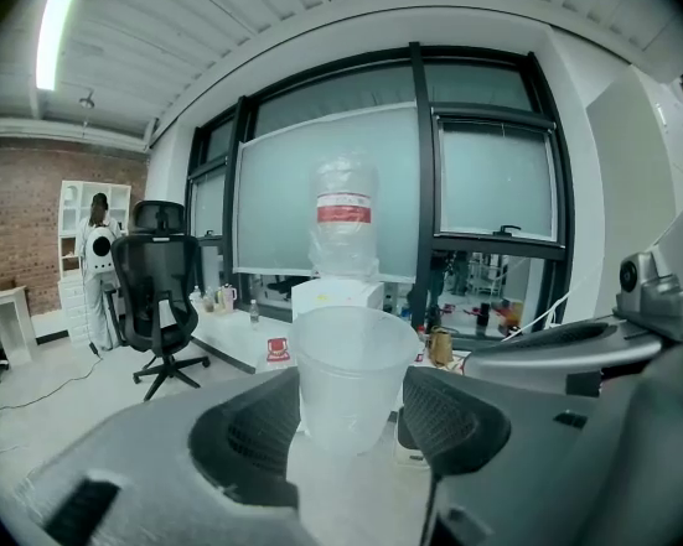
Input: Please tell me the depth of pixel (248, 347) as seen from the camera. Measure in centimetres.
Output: 126.7cm
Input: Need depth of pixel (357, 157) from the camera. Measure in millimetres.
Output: 597mm
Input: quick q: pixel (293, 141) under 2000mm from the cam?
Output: Yes
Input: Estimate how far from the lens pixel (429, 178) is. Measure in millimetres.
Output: 934mm
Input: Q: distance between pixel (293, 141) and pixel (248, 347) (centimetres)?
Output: 163.8cm
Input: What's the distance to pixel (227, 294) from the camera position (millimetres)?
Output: 1536mm
